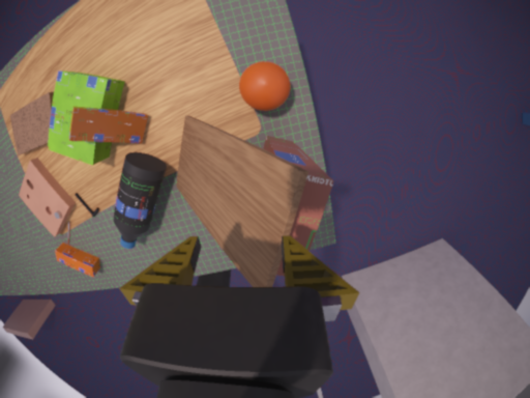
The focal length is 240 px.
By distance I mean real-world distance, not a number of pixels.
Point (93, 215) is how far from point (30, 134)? 21.8 cm.
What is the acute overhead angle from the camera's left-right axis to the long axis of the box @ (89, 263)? 18 degrees.
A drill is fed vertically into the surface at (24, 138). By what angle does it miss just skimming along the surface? 90 degrees.
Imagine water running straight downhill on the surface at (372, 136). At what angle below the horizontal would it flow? 0 degrees.
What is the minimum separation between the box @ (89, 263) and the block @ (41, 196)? 2.8 cm.
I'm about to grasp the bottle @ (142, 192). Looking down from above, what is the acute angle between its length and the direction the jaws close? 64 degrees.
